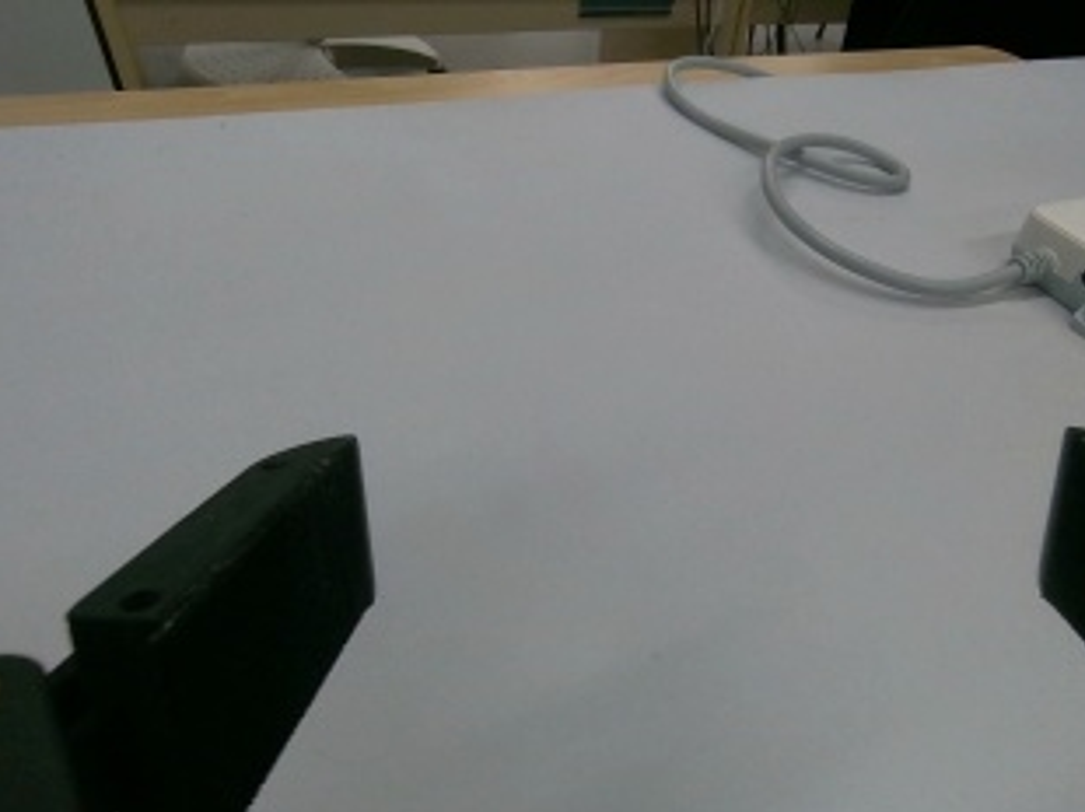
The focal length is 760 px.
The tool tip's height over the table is 3 inches.
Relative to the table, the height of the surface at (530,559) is 0 inches.
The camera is 6 inches above the table.
